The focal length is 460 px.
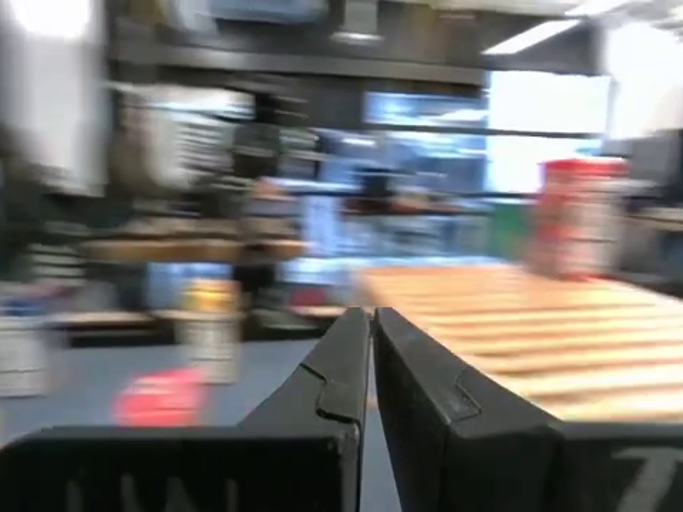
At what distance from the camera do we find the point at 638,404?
22.1 centimetres

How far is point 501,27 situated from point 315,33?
143.1 centimetres

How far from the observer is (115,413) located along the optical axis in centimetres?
51.2

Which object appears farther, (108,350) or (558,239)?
(108,350)

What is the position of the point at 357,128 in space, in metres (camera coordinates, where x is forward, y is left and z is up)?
(3.544, -0.125, 0.983)

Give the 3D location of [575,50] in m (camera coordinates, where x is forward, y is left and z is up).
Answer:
(3.573, -1.828, 1.607)

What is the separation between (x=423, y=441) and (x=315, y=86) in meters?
3.65

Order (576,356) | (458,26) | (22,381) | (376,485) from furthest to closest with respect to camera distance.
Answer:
1. (458,26)
2. (22,381)
3. (376,485)
4. (576,356)

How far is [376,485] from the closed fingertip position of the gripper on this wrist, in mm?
348

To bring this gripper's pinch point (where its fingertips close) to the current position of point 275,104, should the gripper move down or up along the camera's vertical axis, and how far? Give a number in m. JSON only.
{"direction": "up", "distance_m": 0.213}

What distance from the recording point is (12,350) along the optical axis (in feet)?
1.79

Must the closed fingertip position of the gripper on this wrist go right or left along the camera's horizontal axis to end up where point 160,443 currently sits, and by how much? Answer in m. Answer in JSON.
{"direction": "left", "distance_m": 0.023}

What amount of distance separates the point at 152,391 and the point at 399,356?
0.932 ft

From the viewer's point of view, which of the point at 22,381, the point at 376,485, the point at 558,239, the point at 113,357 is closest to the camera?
the point at 376,485

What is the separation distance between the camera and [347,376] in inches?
2.79

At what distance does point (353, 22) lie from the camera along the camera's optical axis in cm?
342.8

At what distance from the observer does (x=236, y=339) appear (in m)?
0.75

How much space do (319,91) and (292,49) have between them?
36.6cm

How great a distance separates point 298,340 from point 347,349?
2.263 ft

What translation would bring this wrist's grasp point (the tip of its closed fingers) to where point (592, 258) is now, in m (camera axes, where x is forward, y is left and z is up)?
(0.367, -0.250, 0.016)

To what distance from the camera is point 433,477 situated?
0.06 m

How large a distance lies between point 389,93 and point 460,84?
22.21 inches

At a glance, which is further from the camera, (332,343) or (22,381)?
(22,381)

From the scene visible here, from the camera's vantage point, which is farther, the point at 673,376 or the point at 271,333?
the point at 271,333

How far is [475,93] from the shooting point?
3.58 meters

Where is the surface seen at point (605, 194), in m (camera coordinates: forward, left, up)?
(0.474, -0.272, 0.064)

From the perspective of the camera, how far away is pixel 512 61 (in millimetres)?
3546
